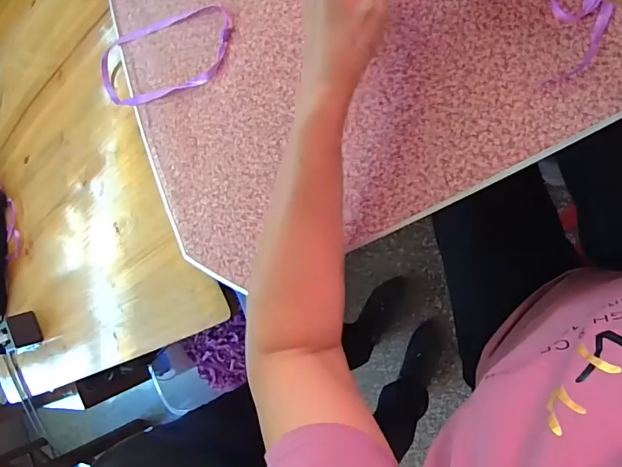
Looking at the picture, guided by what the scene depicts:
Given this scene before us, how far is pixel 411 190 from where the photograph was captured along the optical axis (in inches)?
15.86

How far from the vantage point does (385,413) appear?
1.004 meters

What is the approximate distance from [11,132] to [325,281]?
0.768 meters

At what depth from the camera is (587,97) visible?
0.322 meters

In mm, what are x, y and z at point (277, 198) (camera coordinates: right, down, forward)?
(-26, -26, 370)

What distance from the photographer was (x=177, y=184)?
537 millimetres

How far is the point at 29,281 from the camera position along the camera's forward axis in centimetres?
80.0

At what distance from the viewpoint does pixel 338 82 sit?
33.4 cm

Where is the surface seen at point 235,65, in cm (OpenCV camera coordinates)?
(-8.2, -17.1, 47.7)

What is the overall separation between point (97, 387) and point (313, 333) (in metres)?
1.282

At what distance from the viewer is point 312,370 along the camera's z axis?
0.358 metres

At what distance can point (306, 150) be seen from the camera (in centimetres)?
35.0

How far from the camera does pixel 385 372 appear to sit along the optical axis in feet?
4.139

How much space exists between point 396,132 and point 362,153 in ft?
0.123

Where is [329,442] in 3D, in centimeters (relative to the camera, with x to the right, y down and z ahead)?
(0.7, 13.2, 28.5)
